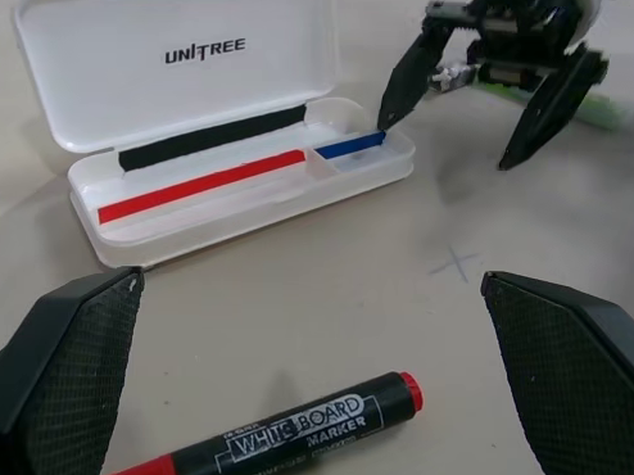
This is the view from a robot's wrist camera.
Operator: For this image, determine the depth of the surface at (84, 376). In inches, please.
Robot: Roughly 2.7 inches
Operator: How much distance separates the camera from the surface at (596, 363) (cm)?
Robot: Roughly 7.0 centimeters
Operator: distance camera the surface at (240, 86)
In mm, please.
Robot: Roughly 315 millimeters
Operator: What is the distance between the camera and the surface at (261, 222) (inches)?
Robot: Roughly 10.1 inches
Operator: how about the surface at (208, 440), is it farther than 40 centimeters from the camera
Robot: Nope
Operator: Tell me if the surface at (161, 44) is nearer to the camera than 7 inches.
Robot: Nope
